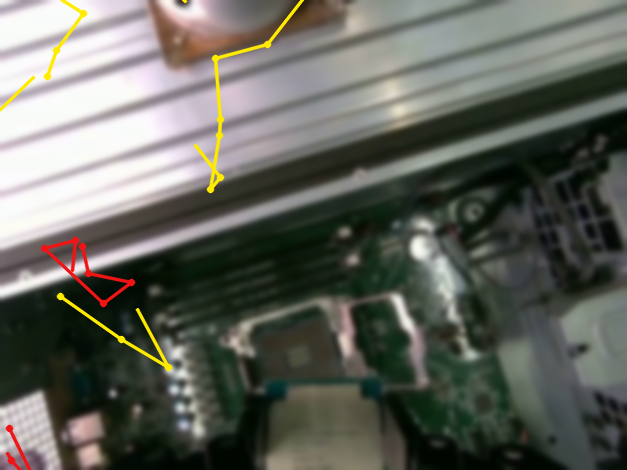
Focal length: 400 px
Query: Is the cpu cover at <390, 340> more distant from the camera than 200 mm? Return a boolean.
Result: True
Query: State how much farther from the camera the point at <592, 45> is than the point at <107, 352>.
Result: Roughly 48 mm
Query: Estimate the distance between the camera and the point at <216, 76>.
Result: Roughly 343 mm
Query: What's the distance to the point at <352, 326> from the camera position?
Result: Roughly 291 mm
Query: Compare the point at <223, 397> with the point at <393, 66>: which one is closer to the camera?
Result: The point at <223, 397>
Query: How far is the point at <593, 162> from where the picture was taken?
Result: Roughly 237 mm
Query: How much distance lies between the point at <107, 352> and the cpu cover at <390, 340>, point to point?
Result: Roughly 213 mm
